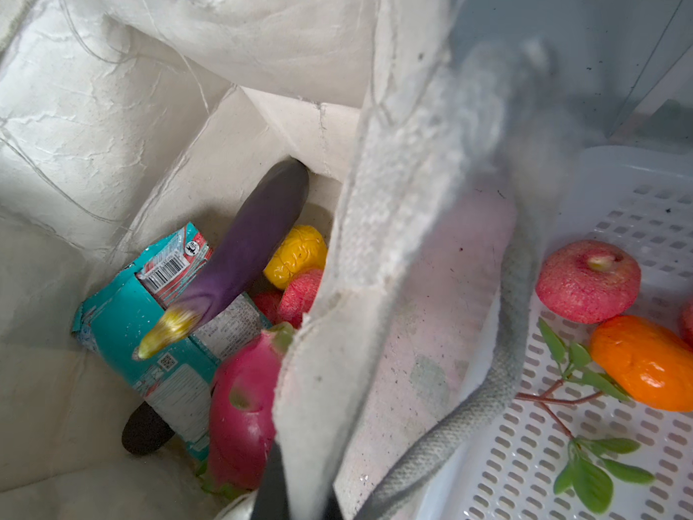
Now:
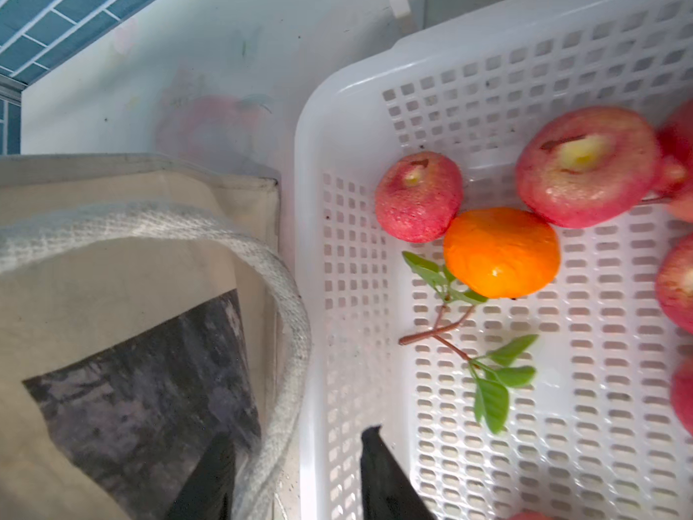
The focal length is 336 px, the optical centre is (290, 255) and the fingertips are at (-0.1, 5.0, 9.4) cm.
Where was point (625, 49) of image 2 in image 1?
out of view
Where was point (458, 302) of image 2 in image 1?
[571, 385]
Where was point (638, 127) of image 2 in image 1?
out of view
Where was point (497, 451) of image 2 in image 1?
out of view
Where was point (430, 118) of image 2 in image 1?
[646, 223]
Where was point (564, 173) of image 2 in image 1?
out of view
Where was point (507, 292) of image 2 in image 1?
[657, 402]
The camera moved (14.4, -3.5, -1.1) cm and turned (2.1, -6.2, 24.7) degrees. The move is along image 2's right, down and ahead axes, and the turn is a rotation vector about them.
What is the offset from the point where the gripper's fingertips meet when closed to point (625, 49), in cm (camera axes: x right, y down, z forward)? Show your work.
In image 1: out of view, so can't triangulate
Depth ≈ 15.5 cm
Right of the camera ≈ 15.4 cm
Down from the camera ≈ -9.0 cm
Offset = (right, down, depth) - fingertips = (15.4, -9.0, 15.5) - (-0.1, 5.0, 9.4) = (15.5, -14.0, 6.1) cm
Is that point where the fingertips would close? no
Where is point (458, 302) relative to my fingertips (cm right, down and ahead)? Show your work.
In image 1: (571, 385)
Lens distortion: small
With the camera's turn undone = (571, 385) rotated by (-2.1, 6.2, -24.7) degrees = (678, 260)
Shift in x = 678 - 458 = 220 px
Pixels from centre = 678 - 290 = 388 px
Depth = (focal length × move right - pixels from centre × move ahead) / shift = (336 × 14.4 - 388 × (-1.1)) / 220 = (4838.4 - (-426.8)) / 220 = 5265.2 / 220 = 23.9 cm
Right of the camera ≈ 11.9 cm
Down from the camera ≈ 3.1 cm
Offset = (right, down, depth) - fingertips = (11.9, 3.1, 23.9) - (-0.1, 5.0, 9.4) = (12.0, -1.9, 14.5) cm
Is that point where the fingertips would close? no
